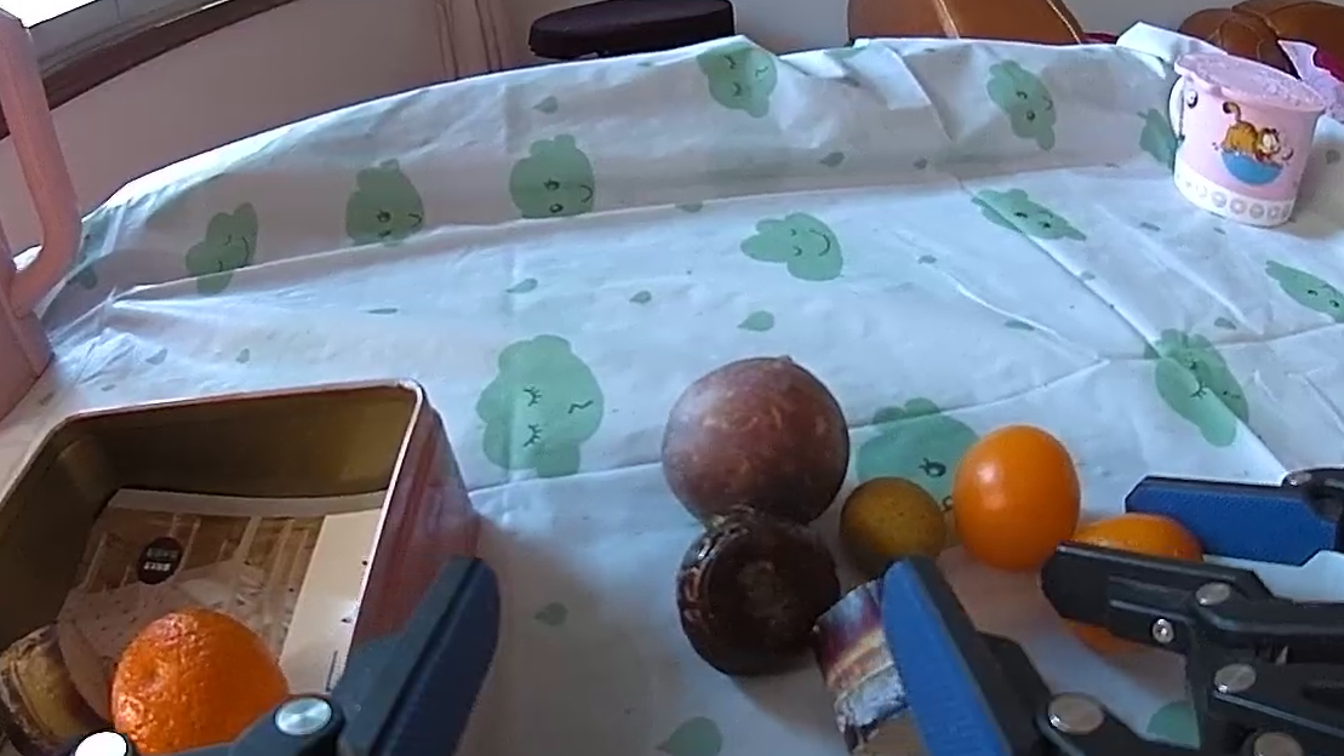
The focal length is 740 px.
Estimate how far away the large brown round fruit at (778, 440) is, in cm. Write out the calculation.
Real span ≈ 4.5 cm
Edge pixels: (665, 436), (849, 443)
Span in pixels = √((849 - 665)² + (443 - 436)²) = 184 px
Depth = focal length · real span / span in pixels = 740 · 4.5 / 184 = 18.1 cm
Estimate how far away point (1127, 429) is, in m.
0.21
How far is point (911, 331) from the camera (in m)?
0.27
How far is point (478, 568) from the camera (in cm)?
11.1
